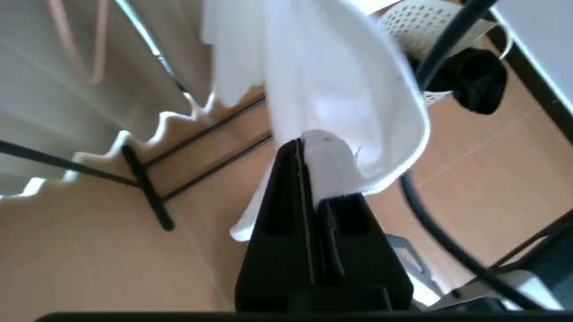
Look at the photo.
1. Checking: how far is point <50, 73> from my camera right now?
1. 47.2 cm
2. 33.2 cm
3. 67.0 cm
3
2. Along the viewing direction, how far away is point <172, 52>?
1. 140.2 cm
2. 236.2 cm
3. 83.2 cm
3
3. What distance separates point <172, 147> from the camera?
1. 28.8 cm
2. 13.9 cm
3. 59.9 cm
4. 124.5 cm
4
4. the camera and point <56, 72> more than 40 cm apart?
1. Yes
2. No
1
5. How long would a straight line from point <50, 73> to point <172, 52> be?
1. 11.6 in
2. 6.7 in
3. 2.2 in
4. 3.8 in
1
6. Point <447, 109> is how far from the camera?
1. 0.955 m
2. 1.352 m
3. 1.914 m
2
